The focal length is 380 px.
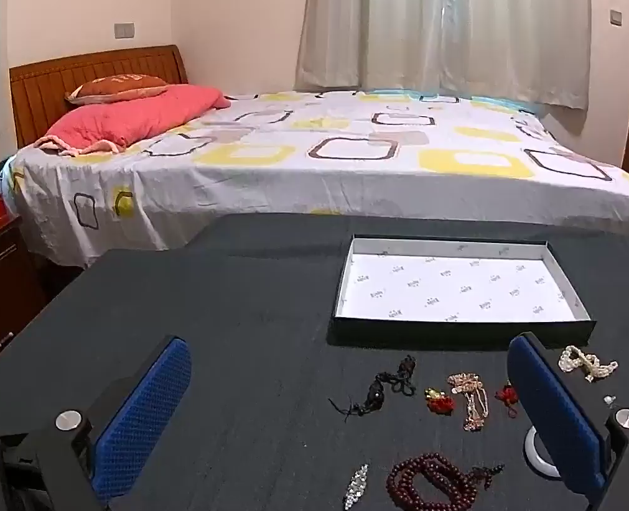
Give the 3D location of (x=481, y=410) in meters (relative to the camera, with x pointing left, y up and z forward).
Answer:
(-0.162, -0.157, 0.333)

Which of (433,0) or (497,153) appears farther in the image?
(433,0)

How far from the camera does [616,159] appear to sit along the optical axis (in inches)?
70.79

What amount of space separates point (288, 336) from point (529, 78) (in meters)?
1.970

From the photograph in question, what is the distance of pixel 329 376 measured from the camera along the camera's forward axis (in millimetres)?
395

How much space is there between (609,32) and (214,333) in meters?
2.455

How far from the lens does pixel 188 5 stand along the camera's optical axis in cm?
195.4

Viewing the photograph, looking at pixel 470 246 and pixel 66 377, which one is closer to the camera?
pixel 66 377

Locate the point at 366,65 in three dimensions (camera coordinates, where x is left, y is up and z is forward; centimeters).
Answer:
(-26.6, 101.8, 186.7)

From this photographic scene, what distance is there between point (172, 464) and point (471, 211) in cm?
68.7

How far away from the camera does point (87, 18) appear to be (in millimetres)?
1386

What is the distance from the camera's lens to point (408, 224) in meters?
0.727

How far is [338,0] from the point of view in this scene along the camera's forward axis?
1731 mm

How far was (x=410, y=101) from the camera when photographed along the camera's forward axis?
1.721m

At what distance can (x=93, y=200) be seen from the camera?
3.140 feet

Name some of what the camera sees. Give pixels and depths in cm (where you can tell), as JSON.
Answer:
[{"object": "silver brooch", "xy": [356, 487], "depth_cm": 27.9}, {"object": "pearl necklace", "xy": [588, 363]}, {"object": "cloth-covered table", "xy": [237, 328], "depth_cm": 47.0}, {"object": "bed", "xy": [324, 165], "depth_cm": 83.1}]

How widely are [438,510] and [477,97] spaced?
2037 mm

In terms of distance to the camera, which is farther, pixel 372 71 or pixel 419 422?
pixel 372 71
